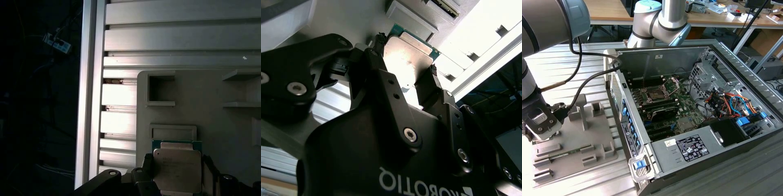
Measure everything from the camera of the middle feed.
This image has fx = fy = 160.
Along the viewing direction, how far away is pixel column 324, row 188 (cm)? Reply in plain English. Relative to the camera, pixel column 324, row 188 sits at a depth of 4.9cm.
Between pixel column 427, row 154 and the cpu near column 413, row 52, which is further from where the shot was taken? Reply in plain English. For the cpu near column 413, row 52 versus pixel column 427, row 154, the deeper object is the cpu near column 413, row 52.
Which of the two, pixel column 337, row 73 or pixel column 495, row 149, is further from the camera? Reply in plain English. Of pixel column 337, row 73 and pixel column 495, row 149, the camera is farther from pixel column 337, row 73.
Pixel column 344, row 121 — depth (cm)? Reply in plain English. The distance from the camera to pixel column 344, row 121 is 7.0cm.
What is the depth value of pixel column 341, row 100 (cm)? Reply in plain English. Seen from the camera, pixel column 341, row 100 lies at a depth of 27.3cm.
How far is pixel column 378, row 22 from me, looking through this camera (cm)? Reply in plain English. Pixel column 378, row 22 has a depth from the camera of 18.2cm.
